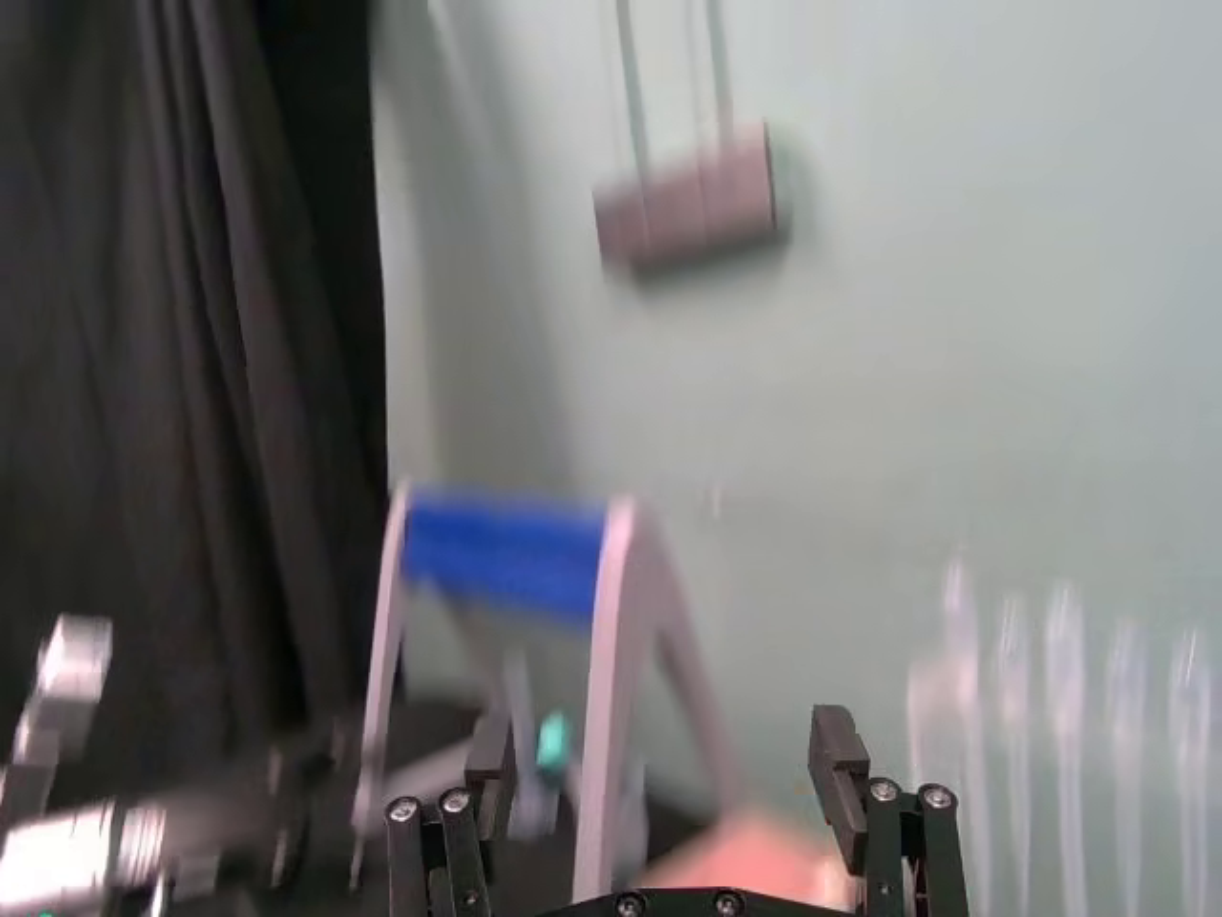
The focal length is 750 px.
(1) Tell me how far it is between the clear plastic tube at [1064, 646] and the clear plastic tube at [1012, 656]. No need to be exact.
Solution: 1 inch.
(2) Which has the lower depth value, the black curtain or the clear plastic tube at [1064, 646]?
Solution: The clear plastic tube.
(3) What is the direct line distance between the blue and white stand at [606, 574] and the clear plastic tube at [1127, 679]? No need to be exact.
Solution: 18 inches.
